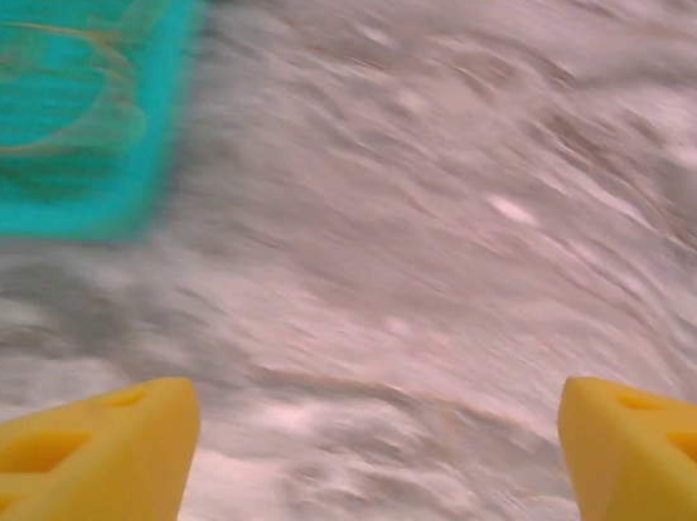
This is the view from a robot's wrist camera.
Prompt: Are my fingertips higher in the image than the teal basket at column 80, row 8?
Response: No.

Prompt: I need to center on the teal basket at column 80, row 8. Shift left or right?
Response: It's left for the teal basket at column 80, row 8.

